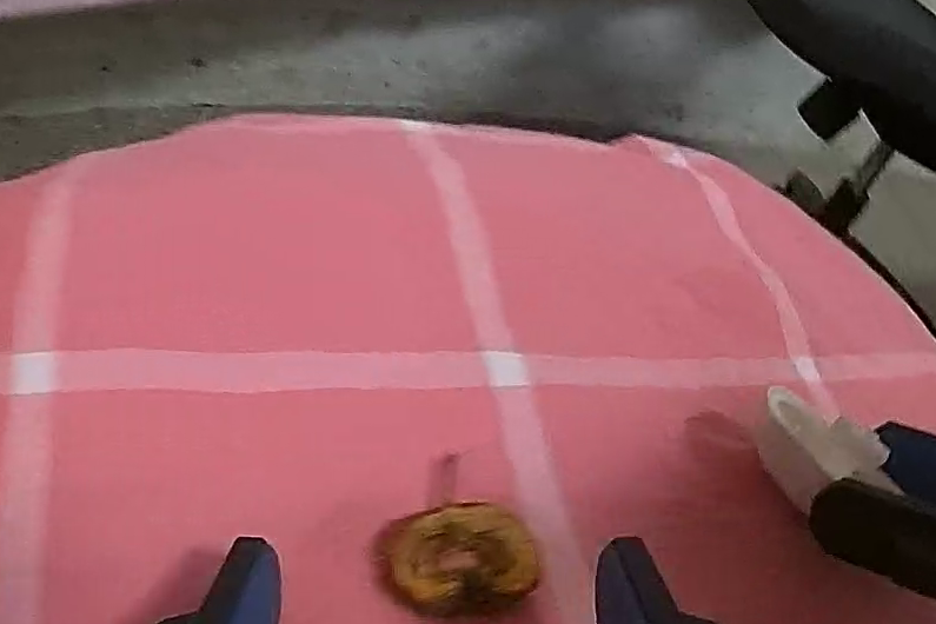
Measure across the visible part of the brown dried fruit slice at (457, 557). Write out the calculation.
Real size ≈ 2.7 cm
Edge pixels: (411, 514), (512, 609)
Size in pixels = √((512 − 411)² + (609 − 514)²) = 139 px
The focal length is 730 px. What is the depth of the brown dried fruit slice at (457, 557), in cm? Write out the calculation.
Distance = focal length × real size / size in pixels = 730 × 2.7 / 139 = 14.2 cm
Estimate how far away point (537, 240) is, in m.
0.20
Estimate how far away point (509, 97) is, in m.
1.11
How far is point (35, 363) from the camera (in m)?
0.14
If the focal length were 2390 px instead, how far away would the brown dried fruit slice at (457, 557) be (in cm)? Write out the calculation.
Distance = focal length × real size / size in pixels = 2390 × 2.7 / 139 = 46.4 cm
